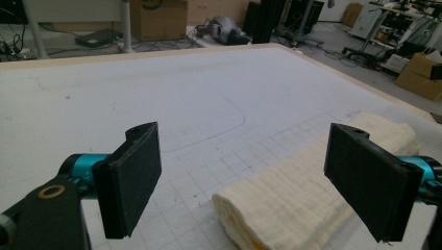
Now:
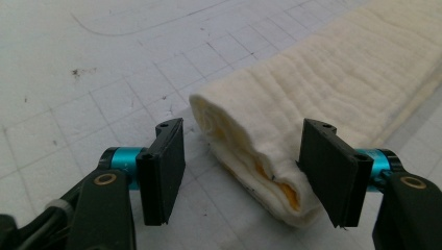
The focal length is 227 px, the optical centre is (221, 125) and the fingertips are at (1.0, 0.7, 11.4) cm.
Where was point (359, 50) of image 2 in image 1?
[314, 167]
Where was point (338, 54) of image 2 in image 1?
[301, 169]
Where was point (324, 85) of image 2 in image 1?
[295, 186]
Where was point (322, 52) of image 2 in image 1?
[292, 168]
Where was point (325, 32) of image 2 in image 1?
[293, 156]
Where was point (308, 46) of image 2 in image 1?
[282, 165]
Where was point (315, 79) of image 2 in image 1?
[288, 182]
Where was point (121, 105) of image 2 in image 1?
[168, 200]
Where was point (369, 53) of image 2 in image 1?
[321, 169]
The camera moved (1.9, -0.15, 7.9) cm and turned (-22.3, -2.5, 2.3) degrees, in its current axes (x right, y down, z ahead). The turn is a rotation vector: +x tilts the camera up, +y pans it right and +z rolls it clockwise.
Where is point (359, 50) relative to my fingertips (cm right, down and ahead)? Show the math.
Same point in image 1: (314, 167)
Lens distortion: small
Corrected for the turn = (314, 167) rotated by (22.3, 2.5, -2.3) degrees = (327, 73)
Shift in x = 327 - 359 = -32 px
Pixels from centre = 327 - 221 = 106 px
Depth = (focal length * move right - pixels from centre * move ahead) / shift = (227 * 1.9 - 106 * 7.9) / (-32) = (431.3 - 837.4) / (-32) = -406.1 / (-32) = 12.7 cm
Right of the camera = (x - centre x) * depth / focal length = (359 - 221) * 12.7 / 227 = 7.7 cm
Down from the camera = (y - centre y) * depth / focal length = (50 - 125) * 12.7 / 227 = -4.2 cm
Offset = (right, down, depth) - fingertips = (7.7, -4.2, 12.7) - (1.0, 0.7, 11.4) = (6.7, -4.9, 1.3) cm
Between the fingers? no
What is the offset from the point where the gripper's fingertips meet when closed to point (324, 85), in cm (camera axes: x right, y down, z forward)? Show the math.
Same point in image 1: (295, 186)
Lens distortion: small
Corrected for the turn = (295, 186) rotated by (22.3, 2.5, -2.3) degrees = (305, 93)
Shift in x = 305 - 324 = -19 px
Pixels from centre = 305 - 221 = 84 px
Depth = (focal length * move right - pixels from centre * move ahead) / shift = (227 * 1.9 - 84 * 7.9) / (-19) = (431.3 - 663.6) / (-19) = -232.3 / (-19) = 12.2 cm
Right of the camera = (x - centre x) * depth / focal length = (324 - 221) * 12.2 / 227 = 5.5 cm
Down from the camera = (y - centre y) * depth / focal length = (85 - 125) * 12.2 / 227 = -2.1 cm
Offset = (right, down, depth) - fingertips = (5.5, -2.1, 12.2) - (1.0, 0.7, 11.4) = (4.5, -2.8, 0.8) cm
Between the fingers? no
